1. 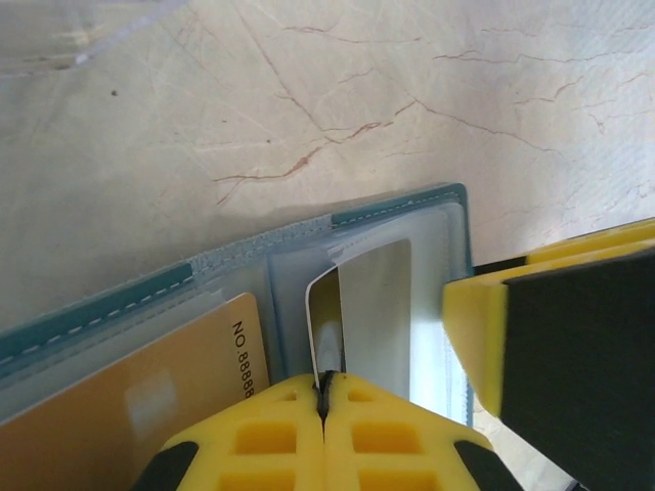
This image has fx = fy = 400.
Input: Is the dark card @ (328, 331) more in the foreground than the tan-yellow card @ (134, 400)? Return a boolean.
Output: False
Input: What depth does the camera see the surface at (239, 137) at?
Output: 9.0 cm
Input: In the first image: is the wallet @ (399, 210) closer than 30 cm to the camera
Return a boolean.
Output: True
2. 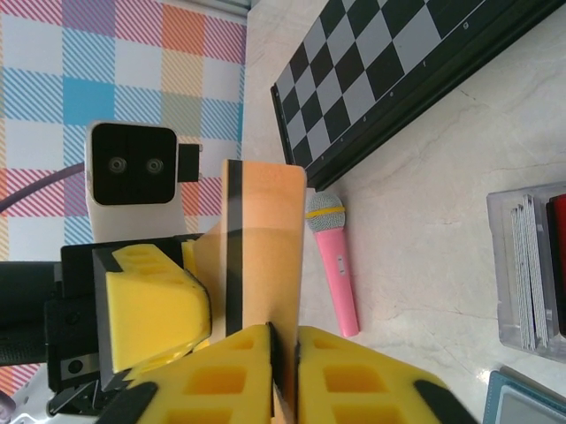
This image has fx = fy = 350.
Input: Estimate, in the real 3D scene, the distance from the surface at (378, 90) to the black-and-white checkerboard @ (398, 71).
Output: 2.6 cm
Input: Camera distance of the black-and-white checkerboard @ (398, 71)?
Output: 31.4 cm
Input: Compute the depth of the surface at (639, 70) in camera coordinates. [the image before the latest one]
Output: 22.4 cm
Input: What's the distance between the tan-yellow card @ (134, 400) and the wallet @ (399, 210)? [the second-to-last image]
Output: 8.6 cm
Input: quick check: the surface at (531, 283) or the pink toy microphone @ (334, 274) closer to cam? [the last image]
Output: The surface at (531, 283)
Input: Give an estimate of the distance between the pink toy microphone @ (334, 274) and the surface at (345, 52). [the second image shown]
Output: 25.4 cm
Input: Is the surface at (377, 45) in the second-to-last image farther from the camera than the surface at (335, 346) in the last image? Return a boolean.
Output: True
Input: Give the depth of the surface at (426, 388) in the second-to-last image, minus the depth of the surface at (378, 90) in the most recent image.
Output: -19.2 cm
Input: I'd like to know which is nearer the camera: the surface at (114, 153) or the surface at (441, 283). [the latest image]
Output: The surface at (114, 153)
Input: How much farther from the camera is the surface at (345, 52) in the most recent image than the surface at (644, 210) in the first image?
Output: 11.4 cm
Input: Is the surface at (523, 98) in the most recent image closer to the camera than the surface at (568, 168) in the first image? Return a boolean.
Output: False
